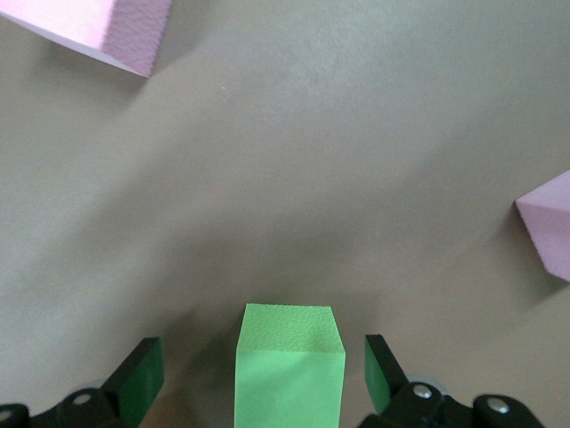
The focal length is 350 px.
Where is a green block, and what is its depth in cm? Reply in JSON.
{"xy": [289, 358], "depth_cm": 17.6}
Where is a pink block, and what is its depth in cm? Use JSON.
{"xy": [116, 31], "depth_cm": 16.2}
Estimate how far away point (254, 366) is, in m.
0.176
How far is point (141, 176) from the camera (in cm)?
22.6
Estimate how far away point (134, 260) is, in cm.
23.6
